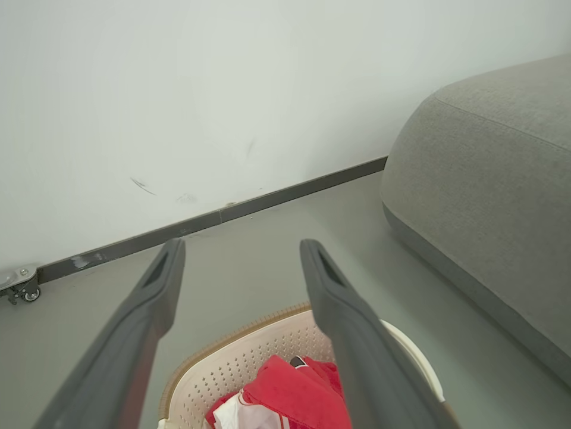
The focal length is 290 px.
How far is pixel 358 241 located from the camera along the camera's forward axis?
0.721 m

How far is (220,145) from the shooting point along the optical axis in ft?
2.129

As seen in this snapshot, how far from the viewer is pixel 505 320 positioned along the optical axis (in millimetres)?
507

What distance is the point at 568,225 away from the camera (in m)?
0.368

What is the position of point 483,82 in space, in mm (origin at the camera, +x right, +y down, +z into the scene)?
(316, -211, 490)

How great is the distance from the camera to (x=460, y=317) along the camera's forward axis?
1.881 feet

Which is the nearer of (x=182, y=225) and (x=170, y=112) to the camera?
(x=170, y=112)

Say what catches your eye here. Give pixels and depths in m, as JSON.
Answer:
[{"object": "basket", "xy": [225, 351], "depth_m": 0.375}, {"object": "seat", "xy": [510, 190], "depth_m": 0.416}]

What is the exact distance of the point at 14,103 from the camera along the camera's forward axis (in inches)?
16.38

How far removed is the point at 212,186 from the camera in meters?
0.704

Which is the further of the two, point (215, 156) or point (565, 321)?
point (215, 156)

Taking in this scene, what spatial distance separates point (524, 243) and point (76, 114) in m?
0.728

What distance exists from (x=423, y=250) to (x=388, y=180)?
0.155 meters

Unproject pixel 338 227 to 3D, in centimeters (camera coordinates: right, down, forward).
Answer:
(13.0, 3.3, 75.6)

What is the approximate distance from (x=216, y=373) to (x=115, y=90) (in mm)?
499

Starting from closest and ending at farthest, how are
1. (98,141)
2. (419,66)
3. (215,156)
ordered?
(98,141)
(215,156)
(419,66)

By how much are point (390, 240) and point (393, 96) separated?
1.282ft

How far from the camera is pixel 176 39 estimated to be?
0.484 metres
